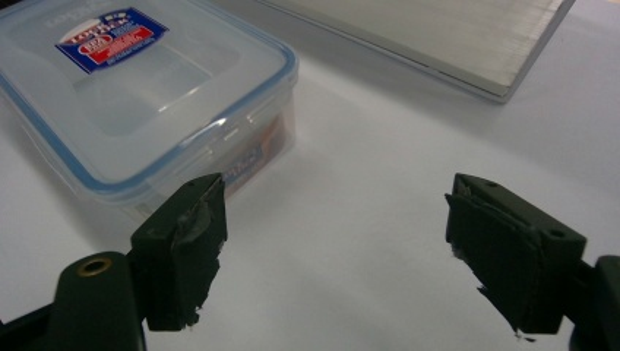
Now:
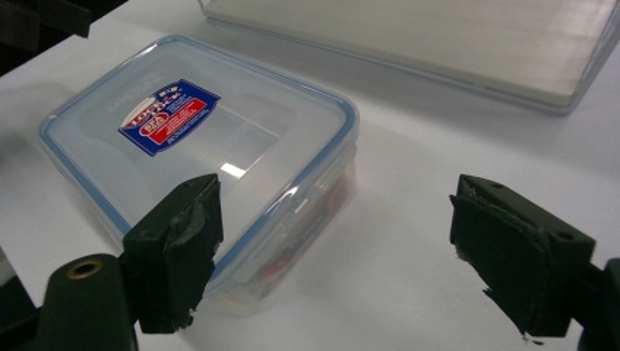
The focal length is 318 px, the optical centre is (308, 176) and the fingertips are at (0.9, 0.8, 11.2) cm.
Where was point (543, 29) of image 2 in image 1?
[493, 26]
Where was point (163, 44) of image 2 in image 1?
out of view
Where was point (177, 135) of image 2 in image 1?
[118, 57]
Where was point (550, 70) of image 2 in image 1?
[495, 63]
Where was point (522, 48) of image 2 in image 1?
[474, 40]
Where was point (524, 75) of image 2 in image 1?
[473, 64]
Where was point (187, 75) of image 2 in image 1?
[138, 4]
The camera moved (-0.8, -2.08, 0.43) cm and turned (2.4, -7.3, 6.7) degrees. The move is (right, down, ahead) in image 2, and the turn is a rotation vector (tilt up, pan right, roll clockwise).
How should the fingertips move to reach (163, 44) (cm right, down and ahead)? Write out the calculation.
Match in image 1: out of view, so can't triangulate
Estimated depth ≈ 24.3 cm
Right of the camera ≈ -11.2 cm
Down from the camera ≈ -10.2 cm
Offset = (right, down, depth) - fingertips = (-11.2, -10.2, 24.3) - (0.9, 0.8, 11.2) = (-12.1, -11.0, 13.1) cm
Between the fingers? no
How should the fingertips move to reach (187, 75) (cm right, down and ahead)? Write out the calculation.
Match in image 1: (138, 4)
Lens distortion: small
With the camera's turn undone = (138, 4) rotated by (-2.4, 7.3, -6.7) degrees = (173, 47)
Parallax in y = 47 - 75 = -28 px
Pixels from centre = 47 - 176 = -129 px
Depth = (focal length × move down - pixels from centre × move ahead) / parallax = (318 × (-2.08) - (-129) × 0.43) / (-28) = (-661.44 - (-55.47)) / (-28) = -605.97 / (-28) = 21.6 cm
Right of the camera = (x - centre x) × depth / focal length = (187 - 308) × 21.6 / 318 = -8.2 cm
Down from the camera = (y - centre y) × depth / focal length = (75 - 176) × 21.6 / 318 = -6.9 cm
Offset = (right, down, depth) - fingertips = (-8.2, -6.9, 21.6) - (0.9, 0.8, 11.2) = (-9.1, -7.7, 10.4) cm
Between the fingers? no
